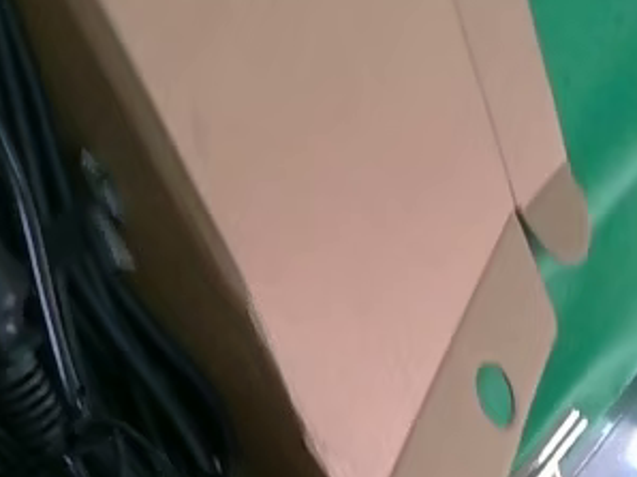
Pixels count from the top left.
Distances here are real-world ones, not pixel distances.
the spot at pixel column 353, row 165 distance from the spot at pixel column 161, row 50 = 8 cm
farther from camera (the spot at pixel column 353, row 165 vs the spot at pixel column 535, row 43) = The spot at pixel column 535, row 43
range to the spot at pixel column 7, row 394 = 17 cm
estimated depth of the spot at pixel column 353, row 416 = 24 cm
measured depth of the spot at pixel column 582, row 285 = 41 cm
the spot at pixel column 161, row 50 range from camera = 20 cm
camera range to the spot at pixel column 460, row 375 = 29 cm
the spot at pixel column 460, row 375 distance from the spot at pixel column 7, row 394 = 17 cm
